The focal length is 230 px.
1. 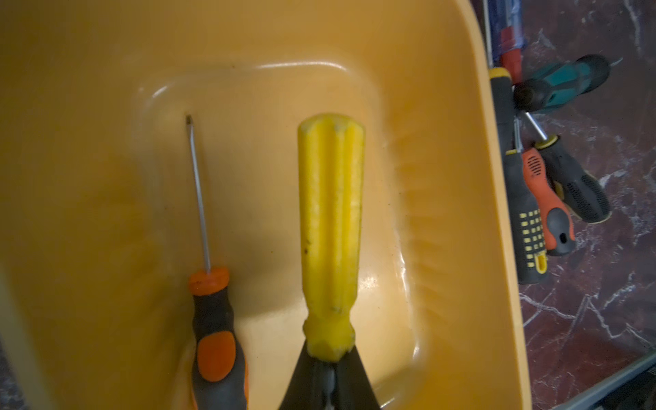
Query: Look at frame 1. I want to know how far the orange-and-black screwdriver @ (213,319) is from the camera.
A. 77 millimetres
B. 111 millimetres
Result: B
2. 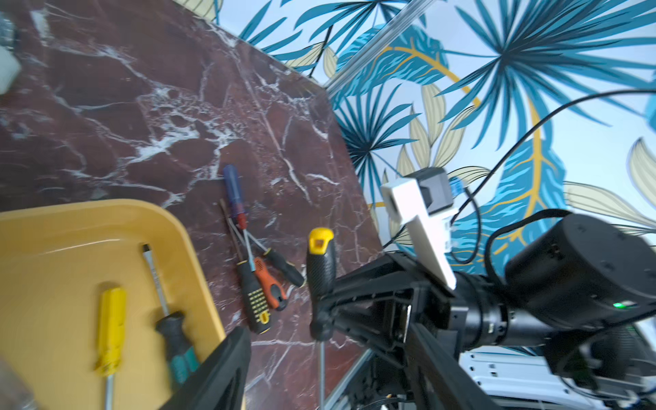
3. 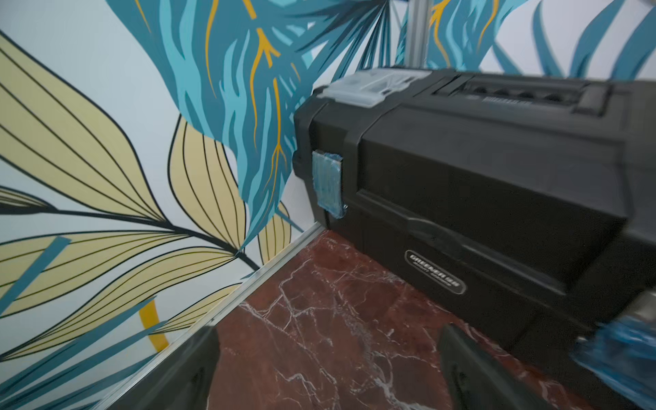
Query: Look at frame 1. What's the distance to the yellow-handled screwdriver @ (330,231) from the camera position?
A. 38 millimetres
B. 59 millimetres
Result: B
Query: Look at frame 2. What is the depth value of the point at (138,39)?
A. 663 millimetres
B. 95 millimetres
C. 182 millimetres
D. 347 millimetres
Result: D
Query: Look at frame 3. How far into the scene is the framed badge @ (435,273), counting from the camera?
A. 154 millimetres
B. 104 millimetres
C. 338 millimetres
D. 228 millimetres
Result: D
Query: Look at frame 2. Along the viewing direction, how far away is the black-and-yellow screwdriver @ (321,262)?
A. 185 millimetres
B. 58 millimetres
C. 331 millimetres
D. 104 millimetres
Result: A
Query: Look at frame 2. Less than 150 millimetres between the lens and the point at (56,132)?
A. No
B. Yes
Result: A
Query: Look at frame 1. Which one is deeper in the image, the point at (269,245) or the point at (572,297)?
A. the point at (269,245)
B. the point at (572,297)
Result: B
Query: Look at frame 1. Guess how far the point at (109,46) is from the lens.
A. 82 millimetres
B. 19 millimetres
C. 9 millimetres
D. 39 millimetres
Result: A
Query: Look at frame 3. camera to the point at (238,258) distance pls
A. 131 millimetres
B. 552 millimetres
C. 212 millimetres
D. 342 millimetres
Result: D
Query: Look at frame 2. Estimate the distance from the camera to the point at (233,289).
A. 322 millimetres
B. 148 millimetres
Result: A
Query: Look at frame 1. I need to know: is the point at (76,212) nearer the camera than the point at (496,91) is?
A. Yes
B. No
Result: A
